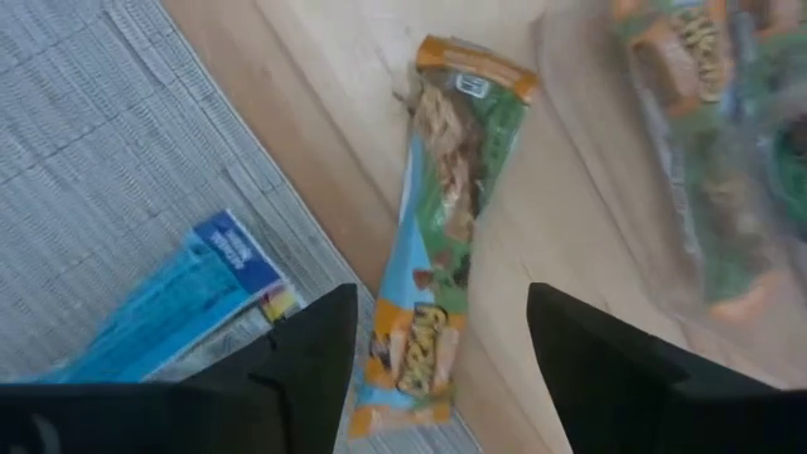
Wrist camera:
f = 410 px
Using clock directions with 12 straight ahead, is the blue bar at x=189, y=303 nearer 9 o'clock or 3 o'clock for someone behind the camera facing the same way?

9 o'clock

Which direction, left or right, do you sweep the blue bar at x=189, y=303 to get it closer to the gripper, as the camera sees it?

Right

